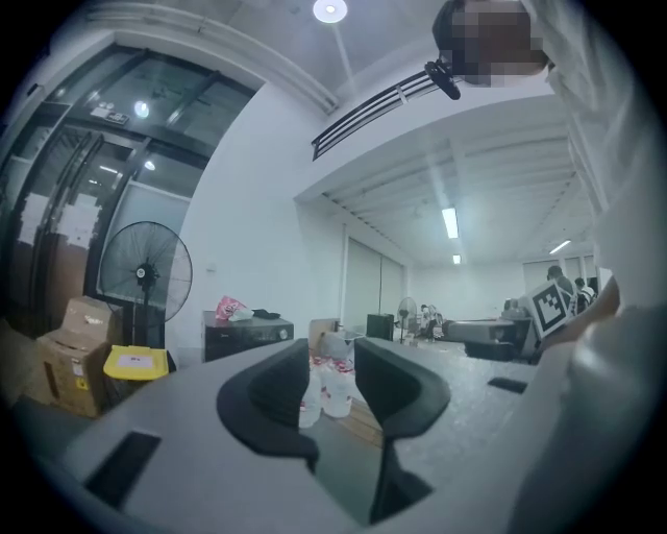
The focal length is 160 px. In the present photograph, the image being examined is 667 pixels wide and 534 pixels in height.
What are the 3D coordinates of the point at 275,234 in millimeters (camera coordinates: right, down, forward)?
(-711, -380, 1908)

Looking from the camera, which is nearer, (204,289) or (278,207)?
(204,289)

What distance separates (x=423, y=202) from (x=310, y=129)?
2.472 meters

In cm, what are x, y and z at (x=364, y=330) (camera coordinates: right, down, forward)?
(76.9, 156.9, 351.9)

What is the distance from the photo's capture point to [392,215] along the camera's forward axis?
2852 millimetres

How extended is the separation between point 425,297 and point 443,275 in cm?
106.9

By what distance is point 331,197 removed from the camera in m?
2.504

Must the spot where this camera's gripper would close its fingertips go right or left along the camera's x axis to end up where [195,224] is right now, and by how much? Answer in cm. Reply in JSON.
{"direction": "left", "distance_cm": 135.7}

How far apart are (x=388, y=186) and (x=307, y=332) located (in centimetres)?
242.3

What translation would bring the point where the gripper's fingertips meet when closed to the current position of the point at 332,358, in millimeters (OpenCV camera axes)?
(9, 1256, 1877)

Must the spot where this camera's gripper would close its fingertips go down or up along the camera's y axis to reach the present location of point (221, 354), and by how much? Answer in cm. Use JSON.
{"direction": "down", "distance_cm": 46.6}

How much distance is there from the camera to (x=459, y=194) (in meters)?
1.902

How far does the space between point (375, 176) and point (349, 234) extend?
1.347m

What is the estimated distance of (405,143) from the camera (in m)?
1.115

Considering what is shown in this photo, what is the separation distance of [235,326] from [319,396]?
3.067ft

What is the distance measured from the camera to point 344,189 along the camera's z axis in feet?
7.459

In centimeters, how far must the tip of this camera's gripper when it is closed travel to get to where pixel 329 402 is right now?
166.0

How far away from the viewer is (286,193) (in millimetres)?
2041

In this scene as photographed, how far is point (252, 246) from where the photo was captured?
1686 millimetres

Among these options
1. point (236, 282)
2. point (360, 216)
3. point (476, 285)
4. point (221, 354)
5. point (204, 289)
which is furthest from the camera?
point (476, 285)

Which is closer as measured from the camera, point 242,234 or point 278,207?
point 242,234

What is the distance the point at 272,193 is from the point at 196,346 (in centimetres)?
196.8

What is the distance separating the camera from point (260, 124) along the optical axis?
1718 millimetres

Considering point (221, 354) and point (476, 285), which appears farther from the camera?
point (476, 285)

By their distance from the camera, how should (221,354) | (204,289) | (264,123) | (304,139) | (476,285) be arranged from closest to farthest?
(221,354), (204,289), (264,123), (304,139), (476,285)

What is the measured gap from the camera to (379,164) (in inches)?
55.87

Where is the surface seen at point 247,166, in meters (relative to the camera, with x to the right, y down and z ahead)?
(-1.049, -1.220, 1.635)
